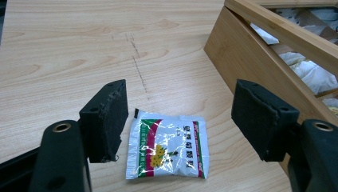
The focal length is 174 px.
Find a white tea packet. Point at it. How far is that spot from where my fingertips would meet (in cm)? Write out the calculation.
Where the fingertips would meet: pixel (176, 88), depth ~ 10.8 cm
White tea packet: pixel (167, 146), depth ~ 17.0 cm
Ahead = object depth - fingertip depth = 17.0 - 10.8 = 6.2 cm
Right of the fingertips ~ -0.6 cm
Down from the fingertips ~ 5.3 cm
Straight-line distance = sqrt(ahead**2 + right**2 + down**2) = sqrt(6.2**2 + (-0.6)**2 + 5.3**2) = 8.2 cm
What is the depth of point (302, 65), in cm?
19.4
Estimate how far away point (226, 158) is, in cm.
18.5
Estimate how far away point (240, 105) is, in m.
0.10
